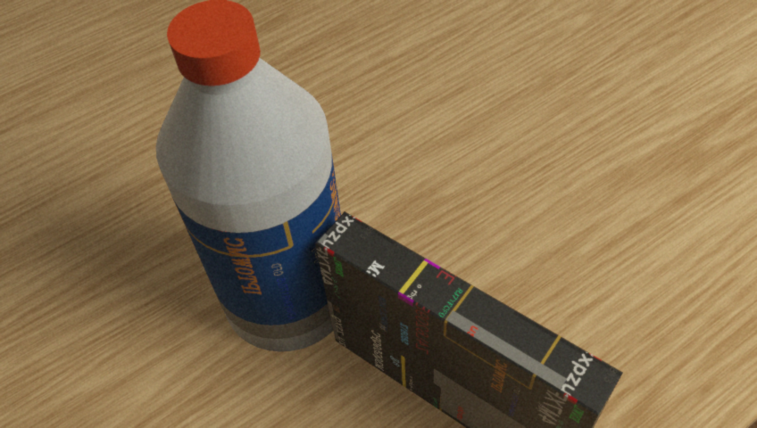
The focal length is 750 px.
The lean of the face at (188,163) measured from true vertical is 31°.
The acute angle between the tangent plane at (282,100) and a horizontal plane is 59°.
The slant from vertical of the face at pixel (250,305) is 0°.
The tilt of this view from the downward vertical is 36°.
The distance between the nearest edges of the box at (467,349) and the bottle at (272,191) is 0.2 in.
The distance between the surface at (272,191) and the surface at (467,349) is 3.9 in.
